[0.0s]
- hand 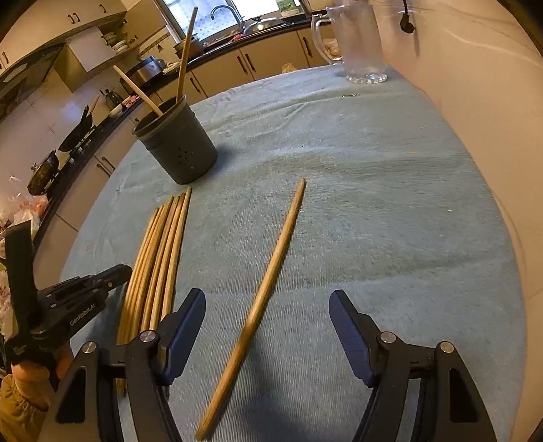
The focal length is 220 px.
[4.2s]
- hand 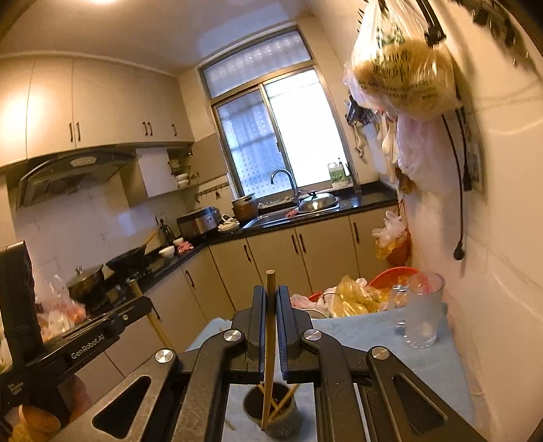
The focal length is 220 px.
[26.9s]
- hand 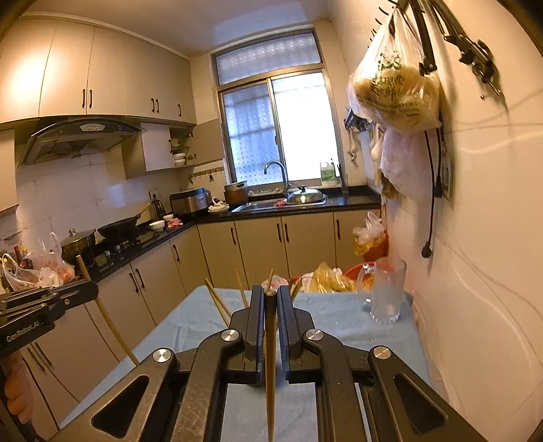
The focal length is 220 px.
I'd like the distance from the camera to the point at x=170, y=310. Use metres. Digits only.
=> 1.324
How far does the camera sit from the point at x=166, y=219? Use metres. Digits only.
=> 1.713
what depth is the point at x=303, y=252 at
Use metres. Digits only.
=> 1.566
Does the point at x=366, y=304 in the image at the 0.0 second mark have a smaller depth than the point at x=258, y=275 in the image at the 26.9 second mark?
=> Yes.
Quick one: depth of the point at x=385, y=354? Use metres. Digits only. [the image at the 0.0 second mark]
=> 0.063
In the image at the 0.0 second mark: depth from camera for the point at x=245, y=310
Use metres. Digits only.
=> 0.149
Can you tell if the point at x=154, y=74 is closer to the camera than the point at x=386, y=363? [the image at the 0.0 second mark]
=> No.
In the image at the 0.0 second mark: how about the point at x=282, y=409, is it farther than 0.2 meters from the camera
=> No.
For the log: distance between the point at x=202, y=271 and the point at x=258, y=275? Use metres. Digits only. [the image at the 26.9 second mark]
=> 0.482
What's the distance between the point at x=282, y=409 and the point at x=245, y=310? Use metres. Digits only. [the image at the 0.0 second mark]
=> 0.077
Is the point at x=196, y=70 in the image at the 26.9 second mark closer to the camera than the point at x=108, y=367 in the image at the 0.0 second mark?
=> No.
